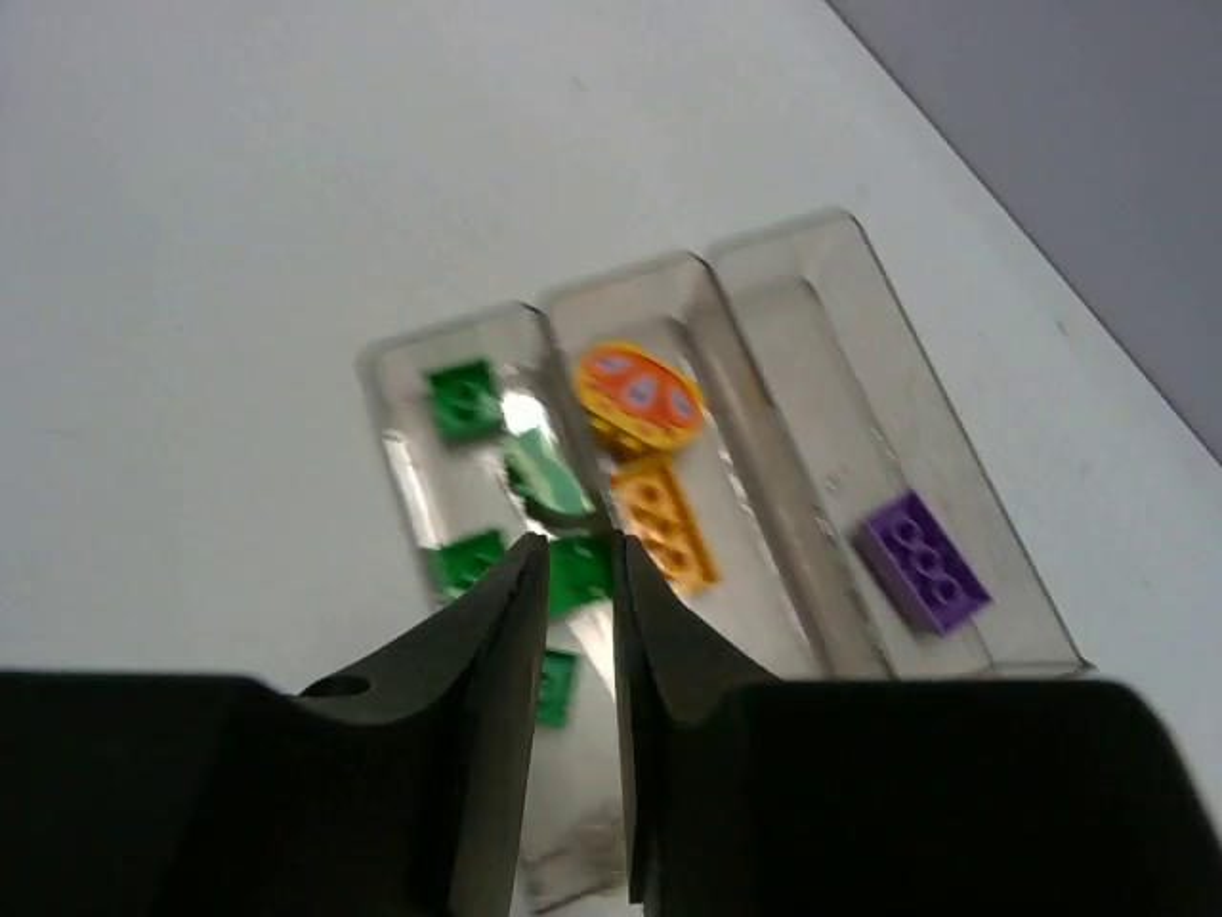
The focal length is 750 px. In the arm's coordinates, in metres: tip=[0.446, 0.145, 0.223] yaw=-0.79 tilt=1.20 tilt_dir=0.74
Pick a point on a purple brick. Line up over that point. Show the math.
Purple brick: pixel (909, 553)
Going straight down, the gripper lands at: (554, 641)
Offset right in the image ≈ 0.165 m
Offset up in the image ≈ 0.040 m
Image right, in the arm's axes = (cos(yaw), sin(yaw)) = (cos(-0.79), sin(-0.79)) = (0.704, -0.710)
Image up, in the arm's axes = (-sin(yaw), cos(yaw)) = (0.710, 0.704)
Move = offset right × image right + offset up × image up = 0.165 × (0.704, -0.710) + 0.040 × (0.710, 0.704) = (0.145, -0.089) m
Goal = tip + move = (0.446, 0.145) + (0.145, -0.089) = (0.591, 0.056) m
Distance to move = √(0.145² + (-0.089)²) = 0.170 m
Lined up to begin with (within 0.02 m)? 0.170 ≥ 0.02, so no
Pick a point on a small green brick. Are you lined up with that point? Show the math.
Small green brick: pixel (464, 396)
Going straight down, the gripper lands at: (554, 641)
Offset right in the image ≈ -0.046 m
Offset up in the image ≈ 0.111 m
Image right, in the arm's axes = (cos(yaw), sin(yaw)) = (cos(-0.79), sin(-0.79)) = (0.704, -0.710)
Image up, in the arm's axes = (-sin(yaw), cos(yaw)) = (0.710, 0.704)
Move = offset right × image right + offset up × image up = -0.046 × (0.704, -0.710) + 0.111 × (0.710, 0.704) = (0.046, 0.111) m
Goal = tip + move = (0.446, 0.145) + (0.046, 0.111) = (0.492, 0.256) m
Distance to move = √(0.046² + 0.111²) = 0.120 m
Lined up (within 0.02 m)? 0.120 ≥ 0.02, so no
